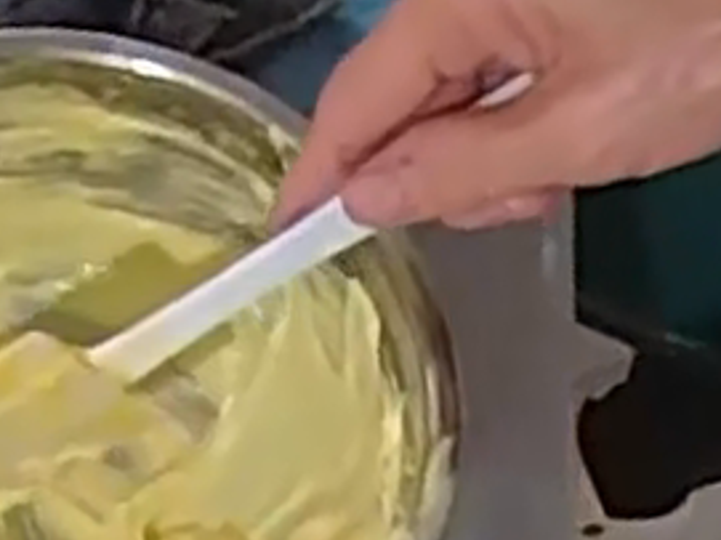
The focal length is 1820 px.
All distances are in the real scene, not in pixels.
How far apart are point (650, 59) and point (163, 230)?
7.54 inches

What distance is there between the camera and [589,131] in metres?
0.355

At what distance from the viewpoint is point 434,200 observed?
383 millimetres

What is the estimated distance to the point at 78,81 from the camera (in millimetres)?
468

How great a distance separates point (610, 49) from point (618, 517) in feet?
3.168

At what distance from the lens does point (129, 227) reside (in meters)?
0.508

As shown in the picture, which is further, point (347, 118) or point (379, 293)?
point (379, 293)

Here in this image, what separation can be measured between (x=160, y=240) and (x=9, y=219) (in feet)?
0.142

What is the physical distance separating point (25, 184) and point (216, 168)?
56 millimetres

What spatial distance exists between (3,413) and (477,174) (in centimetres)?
13.3

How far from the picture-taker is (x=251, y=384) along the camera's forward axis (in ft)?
1.671

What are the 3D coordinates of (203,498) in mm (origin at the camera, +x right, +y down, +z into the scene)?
(-44, 64, 509)

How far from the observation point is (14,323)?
0.523 m

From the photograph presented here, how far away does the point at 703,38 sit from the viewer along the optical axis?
0.343m

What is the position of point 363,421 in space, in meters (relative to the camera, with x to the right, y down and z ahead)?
(0.001, 0.039, 0.470)

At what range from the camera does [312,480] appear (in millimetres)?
490

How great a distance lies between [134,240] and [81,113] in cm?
4.8

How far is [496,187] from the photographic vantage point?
1.224 ft

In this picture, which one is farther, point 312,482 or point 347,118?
point 312,482

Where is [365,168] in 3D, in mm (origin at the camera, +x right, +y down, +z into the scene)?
(1, -21, 385)
